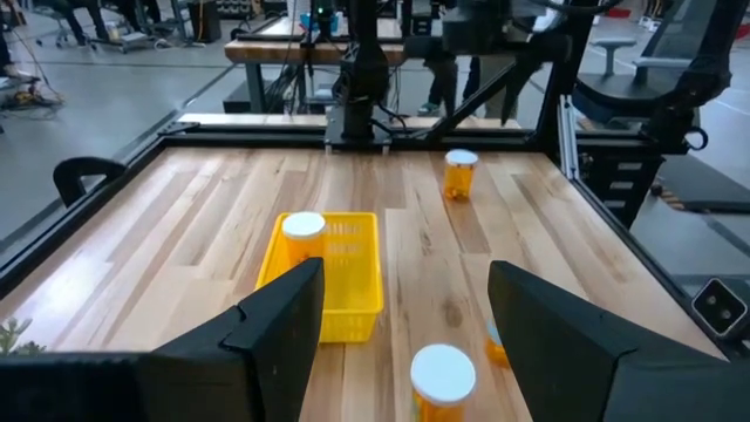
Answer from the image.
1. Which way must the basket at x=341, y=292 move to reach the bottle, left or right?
Right
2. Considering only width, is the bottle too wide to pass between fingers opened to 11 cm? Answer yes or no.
No
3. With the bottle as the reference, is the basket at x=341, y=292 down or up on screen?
Down
